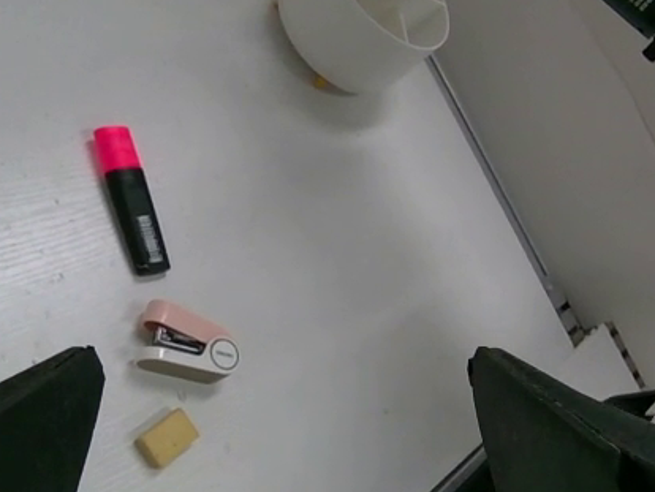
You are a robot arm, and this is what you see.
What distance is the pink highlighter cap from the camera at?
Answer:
41.4 cm.
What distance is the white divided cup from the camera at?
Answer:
51.2 cm.
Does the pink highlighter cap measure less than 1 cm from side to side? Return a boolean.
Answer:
False
